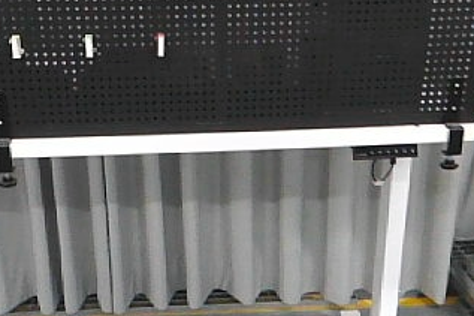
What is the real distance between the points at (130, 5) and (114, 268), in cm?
110.1
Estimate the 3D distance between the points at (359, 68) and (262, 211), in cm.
95.8
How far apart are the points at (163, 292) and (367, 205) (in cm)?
69.4
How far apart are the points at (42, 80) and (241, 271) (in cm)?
112.1
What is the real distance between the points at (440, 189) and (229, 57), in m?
1.09
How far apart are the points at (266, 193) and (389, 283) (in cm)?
56.3
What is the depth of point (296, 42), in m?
1.37
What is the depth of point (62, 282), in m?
2.29
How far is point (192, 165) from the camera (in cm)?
216.6
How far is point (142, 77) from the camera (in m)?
1.35
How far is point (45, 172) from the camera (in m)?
2.18
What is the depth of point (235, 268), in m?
2.31
